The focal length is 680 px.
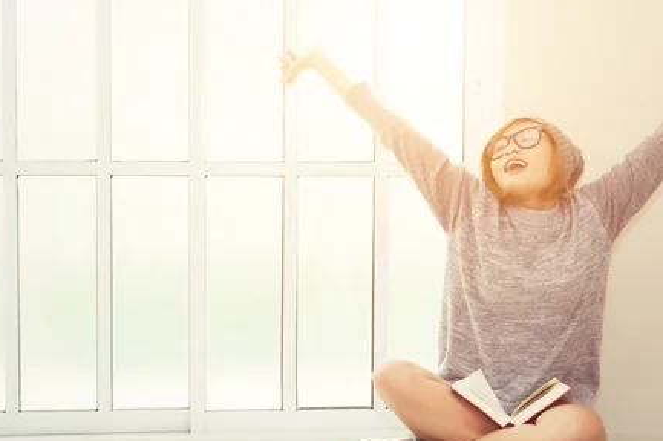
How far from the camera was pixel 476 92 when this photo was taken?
1.92 metres

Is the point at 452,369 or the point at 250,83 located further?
the point at 250,83

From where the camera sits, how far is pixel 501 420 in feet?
4.95

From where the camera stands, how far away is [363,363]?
208 centimetres

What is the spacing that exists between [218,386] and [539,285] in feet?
3.39

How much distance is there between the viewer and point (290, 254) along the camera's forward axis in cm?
199

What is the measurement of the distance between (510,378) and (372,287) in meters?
0.53

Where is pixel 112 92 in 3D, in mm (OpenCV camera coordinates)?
(-636, -372, 2026)

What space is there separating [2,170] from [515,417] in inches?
60.5

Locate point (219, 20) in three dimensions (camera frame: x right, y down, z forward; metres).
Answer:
(-0.33, -0.59, 2.03)

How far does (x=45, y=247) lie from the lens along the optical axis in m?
2.04

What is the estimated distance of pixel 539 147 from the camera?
5.25ft

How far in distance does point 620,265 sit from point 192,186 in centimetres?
125

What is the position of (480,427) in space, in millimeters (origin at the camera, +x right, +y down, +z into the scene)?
(340, 475, 1542)

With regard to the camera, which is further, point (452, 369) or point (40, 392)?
point (40, 392)

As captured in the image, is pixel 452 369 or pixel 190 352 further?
pixel 190 352

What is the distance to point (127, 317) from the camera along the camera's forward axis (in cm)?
209

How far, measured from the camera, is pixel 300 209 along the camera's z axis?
6.66ft

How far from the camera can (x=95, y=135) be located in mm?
2022

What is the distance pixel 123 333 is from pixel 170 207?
1.35ft

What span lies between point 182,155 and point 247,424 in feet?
2.65
